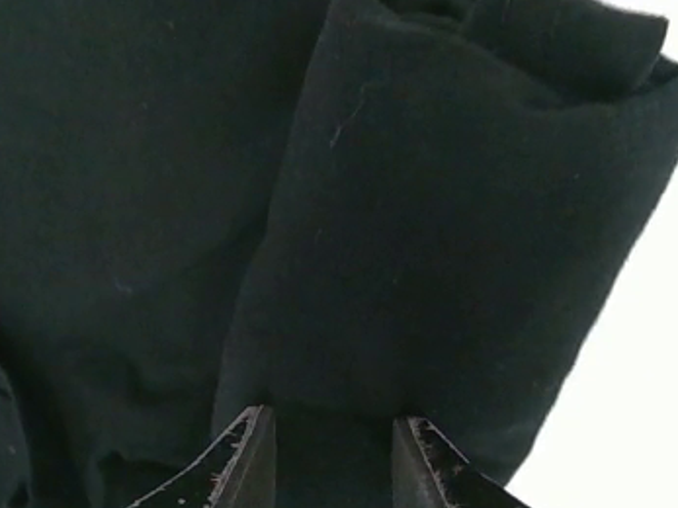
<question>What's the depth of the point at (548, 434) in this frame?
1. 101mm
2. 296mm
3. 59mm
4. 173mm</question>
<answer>4</answer>
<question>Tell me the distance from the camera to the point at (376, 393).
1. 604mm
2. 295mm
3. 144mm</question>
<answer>3</answer>
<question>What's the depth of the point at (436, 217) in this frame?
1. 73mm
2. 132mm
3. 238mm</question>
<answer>2</answer>
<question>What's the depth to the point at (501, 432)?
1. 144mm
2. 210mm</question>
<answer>1</answer>
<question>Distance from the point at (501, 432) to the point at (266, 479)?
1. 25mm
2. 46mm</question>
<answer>2</answer>
